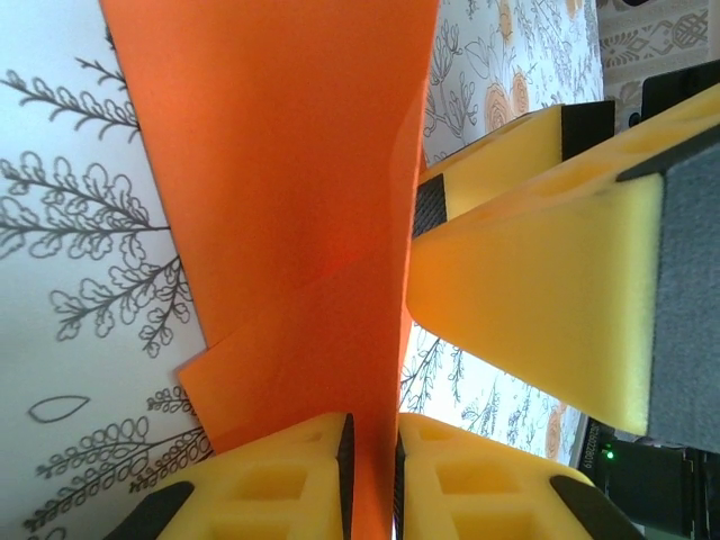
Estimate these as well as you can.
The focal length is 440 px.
Which of the point at [657, 141] or the point at [327, 214] is the shorter distance from the camera?
point at [657, 141]
Which is farther from the spot the photo was taken from, the point at [641, 459] or the point at [440, 352]?
point at [641, 459]
the point at [86, 212] vs the point at [425, 411], which is further away
point at [425, 411]
What distance separates the point at [134, 179] from the camera (mm)? Digits only.
69
Work out how far the point at [327, 214] is from the point at [657, 141]. Give it in mm. Digits only.
53
